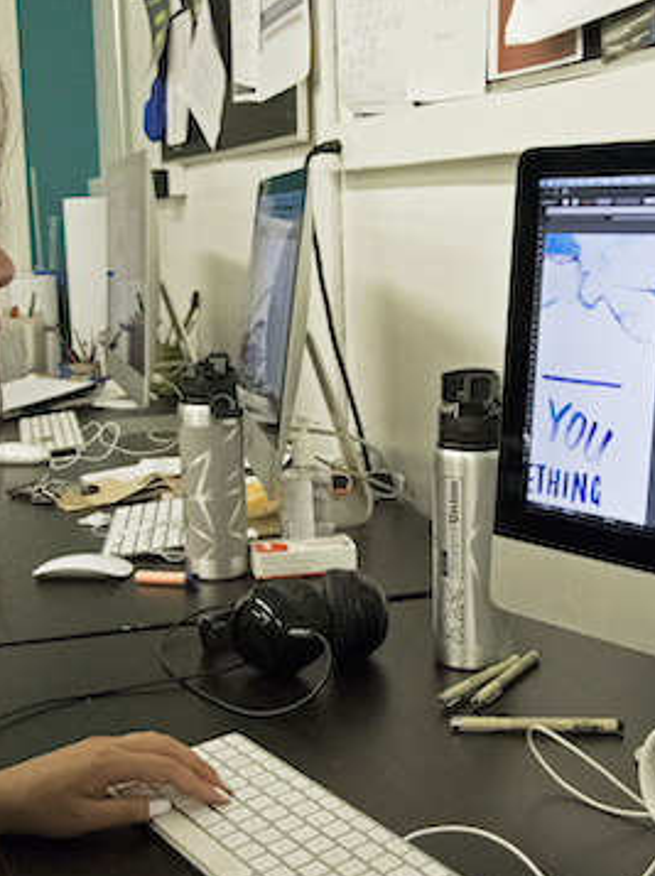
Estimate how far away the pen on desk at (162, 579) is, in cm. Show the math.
Opposite edges: (133, 577), (198, 580)
Physical size: about 7.3 cm
Size in pixels = sqrt((198 - 133)^2 + (580 - 577)^2) = 65 px
Focal length: about 1120 px
Depth = focal length * physical size / size in pixels = 1120 * 7.3 / 65 = 125.8 cm
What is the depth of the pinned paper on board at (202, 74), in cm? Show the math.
Opposite edges: (207, 0), (213, 149)
Physical size: about 33.1 cm
Size in pixels = sqrt((213 - 207)^2 + (149 - 0)^2) = 149 px
Depth = focal length * physical size / size in pixels = 1120 * 33.1 / 149 = 248.8 cm
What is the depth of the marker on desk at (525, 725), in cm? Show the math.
Opposite edges: (450, 724), (623, 727)
Physical size: about 13.5 cm
Size in pixels = sqrt((623 - 450)^2 + (727 - 724)^2) = 173 px
Depth = focal length * physical size / size in pixels = 1120 * 13.5 / 173 = 87.4 cm
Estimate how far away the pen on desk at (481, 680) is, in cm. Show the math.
Opposite edges: (437, 702), (518, 656)
Physical size: about 7.9 cm
Size in pixels = sqrt((518 - 437)^2 + (702 - 656)^2) = 93 px
Depth = focal length * physical size / size in pixels = 1120 * 7.9 / 93 = 95.1 cm
